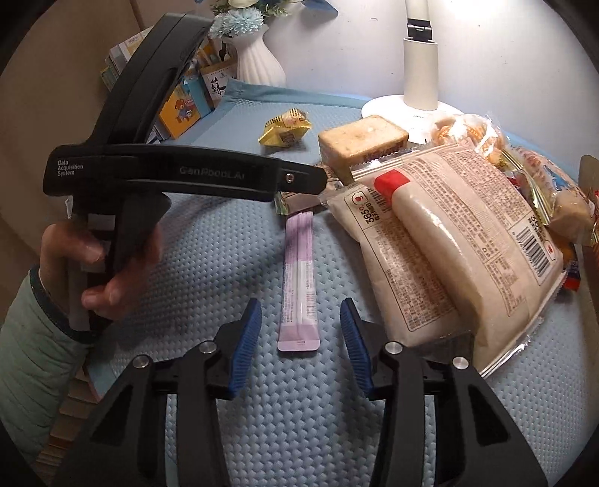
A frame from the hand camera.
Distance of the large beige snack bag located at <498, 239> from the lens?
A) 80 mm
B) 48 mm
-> A
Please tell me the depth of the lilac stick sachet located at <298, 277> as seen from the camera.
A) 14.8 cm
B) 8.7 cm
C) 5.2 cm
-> A
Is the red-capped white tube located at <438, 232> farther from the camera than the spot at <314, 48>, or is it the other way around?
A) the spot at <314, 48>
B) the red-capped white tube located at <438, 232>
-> A
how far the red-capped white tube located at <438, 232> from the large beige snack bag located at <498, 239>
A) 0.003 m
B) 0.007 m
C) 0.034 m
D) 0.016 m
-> C
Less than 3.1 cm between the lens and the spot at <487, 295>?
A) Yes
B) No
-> B
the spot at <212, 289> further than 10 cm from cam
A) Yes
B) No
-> A
